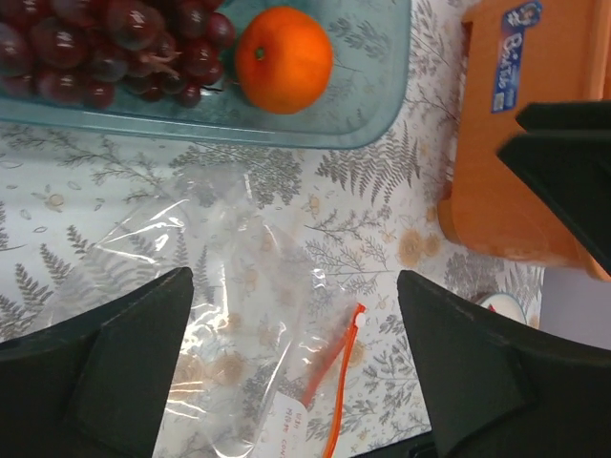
Input: Which way is the orange fruit from the fingertips, left or right, and how far?
Output: 0.9 cm left
Input: If the gripper moves 8 cm in the direction it points, is it still short of the orange fruit, or not?
(a) No (b) Yes
Output: b
